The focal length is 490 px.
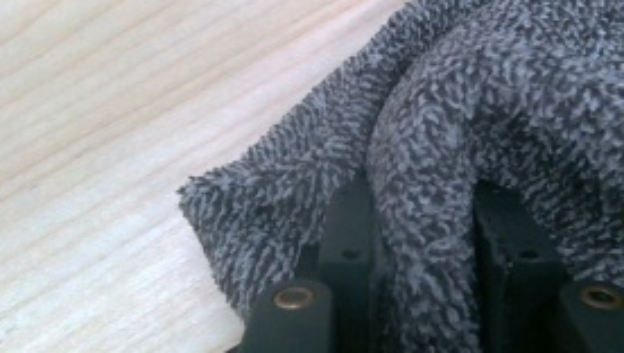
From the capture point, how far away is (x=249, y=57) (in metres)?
0.142

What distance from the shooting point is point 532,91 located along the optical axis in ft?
0.260

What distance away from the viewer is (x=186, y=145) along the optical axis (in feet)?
0.447

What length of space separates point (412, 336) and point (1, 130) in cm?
12.0

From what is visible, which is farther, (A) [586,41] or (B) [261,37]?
(B) [261,37]

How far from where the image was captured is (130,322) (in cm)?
12.5

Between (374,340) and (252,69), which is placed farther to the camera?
(252,69)

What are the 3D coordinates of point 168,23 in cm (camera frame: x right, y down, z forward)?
(-4.0, -4.3, 14.5)

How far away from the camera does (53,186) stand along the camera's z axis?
0.134 metres

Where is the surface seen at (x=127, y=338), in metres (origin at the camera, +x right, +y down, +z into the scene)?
(-0.044, 0.039, 0.124)

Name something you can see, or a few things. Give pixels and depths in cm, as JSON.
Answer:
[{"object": "towel", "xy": [573, 123], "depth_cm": 7.7}]

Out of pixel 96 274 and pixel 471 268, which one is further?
pixel 96 274

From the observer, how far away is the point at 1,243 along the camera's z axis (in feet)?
0.428

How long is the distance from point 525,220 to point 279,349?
0.044 m

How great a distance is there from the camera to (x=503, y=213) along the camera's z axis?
7.8 centimetres

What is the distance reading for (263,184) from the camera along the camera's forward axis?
0.098 metres

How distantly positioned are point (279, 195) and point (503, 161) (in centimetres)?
4.2

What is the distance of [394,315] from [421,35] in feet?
0.186
